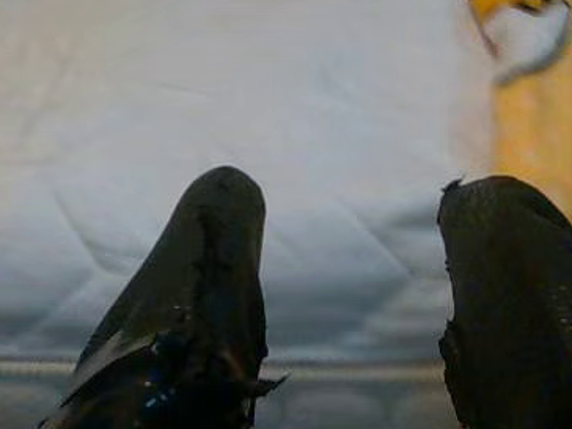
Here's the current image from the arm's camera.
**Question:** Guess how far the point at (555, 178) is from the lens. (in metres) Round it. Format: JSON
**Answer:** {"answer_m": 0.35}

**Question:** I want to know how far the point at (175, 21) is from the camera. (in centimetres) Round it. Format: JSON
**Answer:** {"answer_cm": 57}

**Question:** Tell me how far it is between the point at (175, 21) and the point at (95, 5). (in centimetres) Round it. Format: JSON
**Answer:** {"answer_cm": 9}

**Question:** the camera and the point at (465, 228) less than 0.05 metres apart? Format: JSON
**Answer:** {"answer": false}

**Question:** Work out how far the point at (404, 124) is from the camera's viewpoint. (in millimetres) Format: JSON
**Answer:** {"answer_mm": 429}

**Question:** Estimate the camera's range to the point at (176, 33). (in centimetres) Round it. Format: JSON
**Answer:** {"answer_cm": 55}

